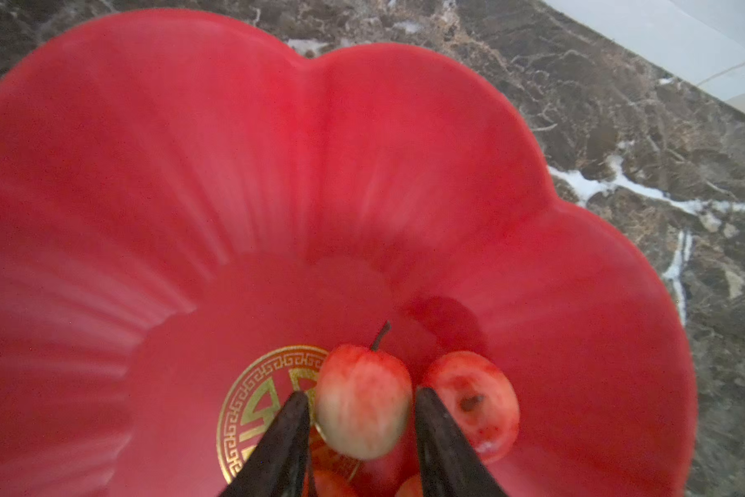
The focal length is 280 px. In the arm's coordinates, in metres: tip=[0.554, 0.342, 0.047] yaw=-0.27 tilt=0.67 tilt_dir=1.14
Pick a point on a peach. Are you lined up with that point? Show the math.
Peach: pixel (358, 415)
Spot straight below the gripper: (363, 406)
Error right in the image ≈ -0.002 m
Error up in the image ≈ 0.000 m
Image right, in the arm's axes = (cos(yaw), sin(yaw)) = (cos(-0.27), sin(-0.27)) = (0.964, -0.267)
Image up, in the arm's axes = (-sin(yaw), cos(yaw)) = (0.267, 0.964)
Move = error right * image right + error up * image up = -0.002 * (0.964, -0.267) + 0.000 * (0.267, 0.964) = (-0.002, 0.001) m
New position = tip + move = (0.554, 0.342) + (-0.002, 0.001) = (0.552, 0.343) m
Distance to move = sqrt((-0.002)^2 + 0.001^2) = 0.002 m
Lined up (within 0.02 m)? 0.002 < 0.02, so yes
